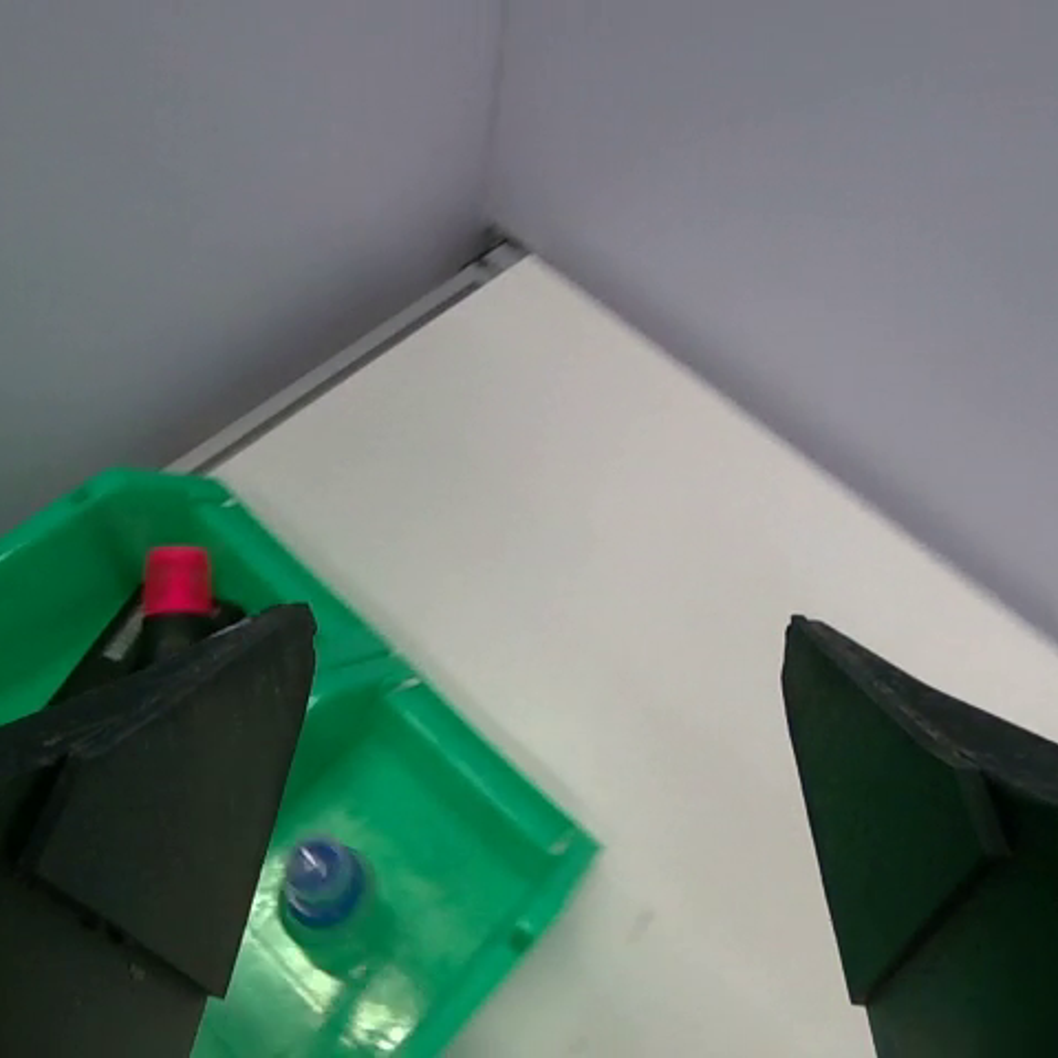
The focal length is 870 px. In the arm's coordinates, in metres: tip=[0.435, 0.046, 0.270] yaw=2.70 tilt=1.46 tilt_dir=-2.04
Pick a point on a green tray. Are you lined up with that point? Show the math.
Green tray: at (477, 860)
Where the gripper would land if it went straight down: (424, 895)
Offset right in the picture: about 0.020 m
Offset up in the picture: about 0.014 m
Picture right, in the arm's axes = (cos(yaw), sin(yaw)) = (cos(2.70), sin(2.70)) = (-0.904, 0.427)
Picture up, in the arm's axes = (-sin(yaw), cos(yaw)) = (-0.427, -0.904)
Move = offset right * picture right + offset up * picture up = 0.020 * (-0.904, 0.427) + 0.014 * (-0.427, -0.904) = (-0.024, -0.004) m
Goal = tip + move = (0.435, 0.046) + (-0.024, -0.004) = (0.411, 0.042) m
Length of the move = sqrt((-0.024)^2 + (-0.004)^2) = 0.024 m
Lined up (within 0.02 m)? 0.024 >= 0.02, so no
